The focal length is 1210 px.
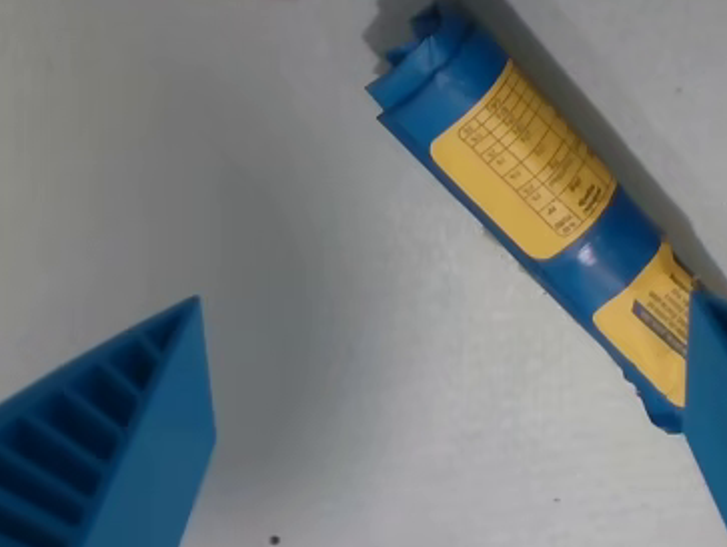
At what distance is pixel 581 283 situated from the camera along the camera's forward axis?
0.342m

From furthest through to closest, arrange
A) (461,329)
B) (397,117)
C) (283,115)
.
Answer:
1. (461,329)
2. (283,115)
3. (397,117)

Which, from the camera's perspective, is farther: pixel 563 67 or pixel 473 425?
pixel 473 425

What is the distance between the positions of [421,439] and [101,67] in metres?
0.152

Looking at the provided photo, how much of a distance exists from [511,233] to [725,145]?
7.1cm

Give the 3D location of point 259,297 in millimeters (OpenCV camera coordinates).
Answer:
(-32, 7, 377)

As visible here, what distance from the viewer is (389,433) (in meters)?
0.393

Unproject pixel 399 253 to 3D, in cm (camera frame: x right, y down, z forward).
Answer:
(1.1, -0.6, 36.9)

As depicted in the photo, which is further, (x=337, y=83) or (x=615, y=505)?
(x=615, y=505)

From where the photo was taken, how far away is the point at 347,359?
15.10 inches

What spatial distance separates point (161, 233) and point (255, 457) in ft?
0.269

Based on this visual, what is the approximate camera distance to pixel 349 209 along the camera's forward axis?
1.196 feet

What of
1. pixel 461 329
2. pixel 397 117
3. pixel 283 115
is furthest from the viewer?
pixel 461 329

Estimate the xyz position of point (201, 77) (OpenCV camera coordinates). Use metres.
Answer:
(-0.046, -0.056, 0.352)

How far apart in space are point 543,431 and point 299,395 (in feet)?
0.263

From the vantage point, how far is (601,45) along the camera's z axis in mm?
343

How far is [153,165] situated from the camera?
1.189 ft

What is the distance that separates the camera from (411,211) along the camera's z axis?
0.363 meters

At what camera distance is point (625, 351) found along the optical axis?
1.151ft

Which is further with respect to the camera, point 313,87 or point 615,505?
point 615,505

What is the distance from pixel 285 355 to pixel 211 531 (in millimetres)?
72

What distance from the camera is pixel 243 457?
39.9 centimetres

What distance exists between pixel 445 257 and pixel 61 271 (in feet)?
0.383
